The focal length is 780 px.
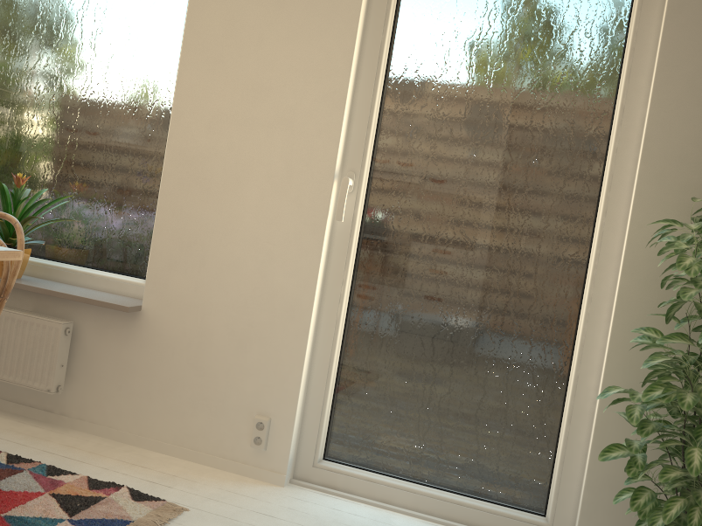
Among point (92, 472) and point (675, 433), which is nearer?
point (675, 433)

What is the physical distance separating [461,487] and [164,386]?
114 centimetres

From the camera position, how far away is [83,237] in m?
3.19

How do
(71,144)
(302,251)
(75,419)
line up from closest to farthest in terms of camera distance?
(302,251) → (75,419) → (71,144)

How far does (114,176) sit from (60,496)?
1.34 m

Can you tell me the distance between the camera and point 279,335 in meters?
2.78

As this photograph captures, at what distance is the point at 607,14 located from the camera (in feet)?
8.50

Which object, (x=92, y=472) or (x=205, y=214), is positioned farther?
(x=205, y=214)

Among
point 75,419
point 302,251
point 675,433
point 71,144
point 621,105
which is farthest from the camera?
point 71,144

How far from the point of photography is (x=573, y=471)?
2.61 metres

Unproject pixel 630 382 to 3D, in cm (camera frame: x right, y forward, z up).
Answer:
(87, 248, -37)

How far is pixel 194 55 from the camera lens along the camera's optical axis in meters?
2.85

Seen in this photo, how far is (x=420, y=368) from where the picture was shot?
9.09 ft

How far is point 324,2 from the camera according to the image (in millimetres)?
2720

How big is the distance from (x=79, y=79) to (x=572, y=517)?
253 centimetres

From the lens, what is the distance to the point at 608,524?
250cm

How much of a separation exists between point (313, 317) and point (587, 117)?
116cm

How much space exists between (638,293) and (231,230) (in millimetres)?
1401

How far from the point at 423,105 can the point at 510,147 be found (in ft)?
1.12

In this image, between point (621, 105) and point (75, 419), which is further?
point (75, 419)

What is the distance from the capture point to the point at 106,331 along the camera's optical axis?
2963 millimetres

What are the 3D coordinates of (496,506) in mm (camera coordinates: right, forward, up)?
(497, 2697, -830)

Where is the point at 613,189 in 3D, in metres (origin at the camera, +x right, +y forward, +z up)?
(0.86, 2.56, 0.24)
